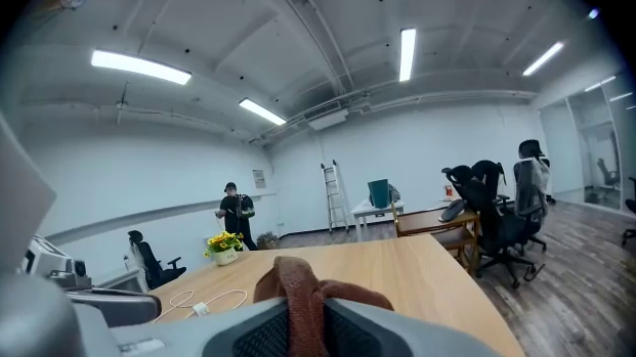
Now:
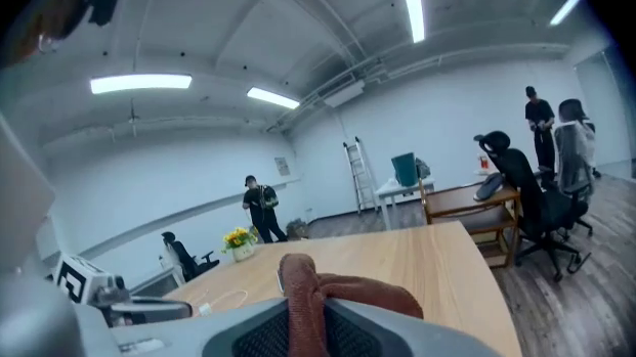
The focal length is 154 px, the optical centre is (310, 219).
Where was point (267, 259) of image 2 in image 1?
[255, 264]
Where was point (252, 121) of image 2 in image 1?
[237, 130]
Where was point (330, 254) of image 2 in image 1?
[320, 260]
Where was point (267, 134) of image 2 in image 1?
[249, 146]
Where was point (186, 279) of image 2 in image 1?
[151, 284]
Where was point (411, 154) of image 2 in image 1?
[385, 180]
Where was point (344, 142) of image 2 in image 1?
[322, 164]
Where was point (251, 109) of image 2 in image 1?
[238, 119]
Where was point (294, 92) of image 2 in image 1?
[282, 110]
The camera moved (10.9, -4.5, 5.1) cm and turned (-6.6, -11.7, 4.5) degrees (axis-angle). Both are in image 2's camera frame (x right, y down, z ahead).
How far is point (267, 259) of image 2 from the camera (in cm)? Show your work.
Same point in image 1: (255, 264)
Lens distortion: small
Without the rotation = (255, 264) rotated by (6.6, 11.7, -4.5) degrees = (292, 246)
Parallax in x = 292 - 267 = 25 px
Pixels from centre = 292 - 310 = -18 px
Depth = (focal length × move right - pixels from centre × move ahead) / parallax = (154 × 10.9 - (-18) × 5.1) / 25 = (1678.6 - (-91.8)) / 25 = 1770.4 / 25 = 70.8 cm
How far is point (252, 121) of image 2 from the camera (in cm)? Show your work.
Same point in image 1: (237, 130)
Lens distortion: too large to triangulate
Depth ≈ 311.6 cm
